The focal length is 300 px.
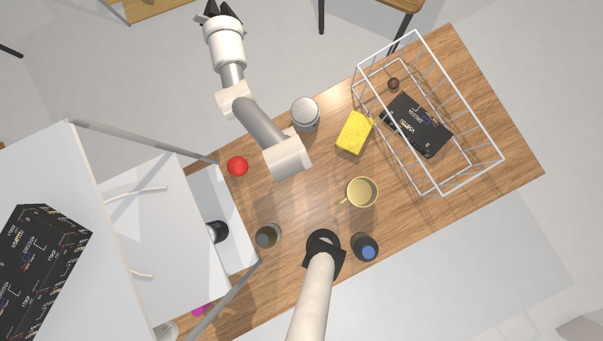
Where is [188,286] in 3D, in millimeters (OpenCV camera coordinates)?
(-226, 231, 597)

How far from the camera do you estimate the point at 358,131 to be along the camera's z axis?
0.825m

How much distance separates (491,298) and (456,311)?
180 millimetres

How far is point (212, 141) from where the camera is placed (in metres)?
1.599

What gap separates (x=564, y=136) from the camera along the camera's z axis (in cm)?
147.9

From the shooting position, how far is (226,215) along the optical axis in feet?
2.837

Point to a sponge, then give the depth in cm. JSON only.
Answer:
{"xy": [354, 133], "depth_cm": 82.6}

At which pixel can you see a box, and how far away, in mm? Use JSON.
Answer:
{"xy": [417, 125], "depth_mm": 813}

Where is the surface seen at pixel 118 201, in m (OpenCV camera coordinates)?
(-0.379, 0.064, 0.620)

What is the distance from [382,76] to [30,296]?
34.00 inches

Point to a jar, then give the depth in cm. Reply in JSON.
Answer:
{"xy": [305, 114], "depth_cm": 77.7}

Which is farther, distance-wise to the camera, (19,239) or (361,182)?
(361,182)

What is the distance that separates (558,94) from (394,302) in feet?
4.334

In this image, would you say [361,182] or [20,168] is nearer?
[20,168]

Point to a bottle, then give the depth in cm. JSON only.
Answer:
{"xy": [364, 246], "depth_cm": 71.3}

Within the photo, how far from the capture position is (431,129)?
0.809 m

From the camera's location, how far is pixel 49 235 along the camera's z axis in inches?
12.50

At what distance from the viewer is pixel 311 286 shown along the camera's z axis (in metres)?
0.520

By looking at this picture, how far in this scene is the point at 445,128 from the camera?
2.648 ft

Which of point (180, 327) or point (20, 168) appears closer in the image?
point (20, 168)

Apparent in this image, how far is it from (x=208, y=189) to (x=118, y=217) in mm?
281
